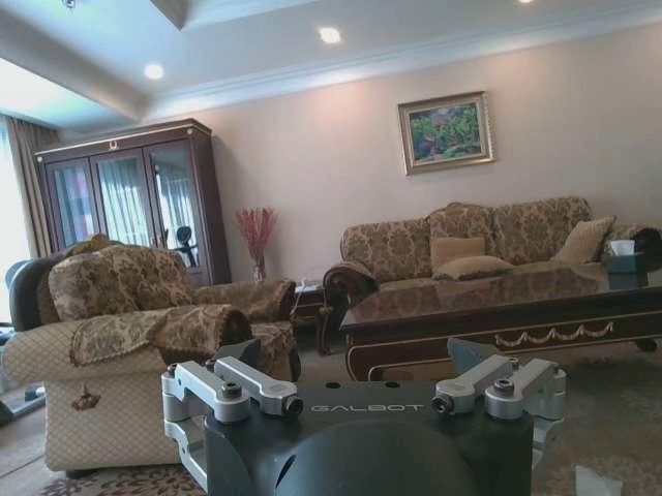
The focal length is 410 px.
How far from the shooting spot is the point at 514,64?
359.3cm

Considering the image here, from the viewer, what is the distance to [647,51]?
3.471 m

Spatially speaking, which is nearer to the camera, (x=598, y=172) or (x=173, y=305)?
(x=173, y=305)

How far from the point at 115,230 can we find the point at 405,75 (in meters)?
2.965

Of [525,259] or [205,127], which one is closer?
[525,259]

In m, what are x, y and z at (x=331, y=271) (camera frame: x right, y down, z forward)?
(-0.009, 0.126, 2.910)

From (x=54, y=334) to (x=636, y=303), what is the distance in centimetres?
225.4

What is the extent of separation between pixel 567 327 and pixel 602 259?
4.771 feet

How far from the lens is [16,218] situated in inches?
139.68

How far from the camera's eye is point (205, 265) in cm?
355.3

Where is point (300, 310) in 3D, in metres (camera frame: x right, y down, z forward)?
(-0.240, 0.425, 3.053)

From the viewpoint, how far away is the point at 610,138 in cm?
352.2

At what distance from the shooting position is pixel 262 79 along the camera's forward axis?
150.61 inches

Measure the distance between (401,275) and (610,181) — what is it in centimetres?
202.0

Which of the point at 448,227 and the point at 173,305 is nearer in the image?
the point at 173,305

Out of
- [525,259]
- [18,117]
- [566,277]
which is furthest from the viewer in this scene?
[18,117]

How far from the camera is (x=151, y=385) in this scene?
5.339 feet

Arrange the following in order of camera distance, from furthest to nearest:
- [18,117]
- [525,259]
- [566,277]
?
[18,117], [525,259], [566,277]

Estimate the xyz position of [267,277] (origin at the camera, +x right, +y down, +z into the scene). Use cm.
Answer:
(-62.1, 22.8, 389.7)

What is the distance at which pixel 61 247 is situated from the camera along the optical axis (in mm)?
3643

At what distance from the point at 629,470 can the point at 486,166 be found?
281.5cm

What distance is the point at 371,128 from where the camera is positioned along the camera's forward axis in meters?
3.752

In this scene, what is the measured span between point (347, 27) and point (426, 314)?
2588 millimetres
